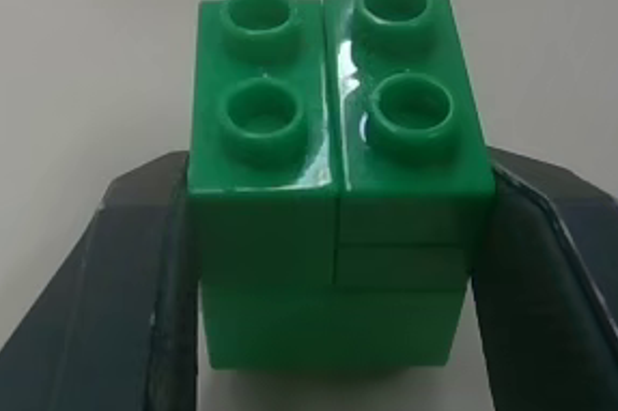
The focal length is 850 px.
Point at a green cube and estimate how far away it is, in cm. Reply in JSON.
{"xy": [263, 175], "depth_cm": 8.6}
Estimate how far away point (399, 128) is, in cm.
8.5
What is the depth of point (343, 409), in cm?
10.6
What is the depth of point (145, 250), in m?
0.074
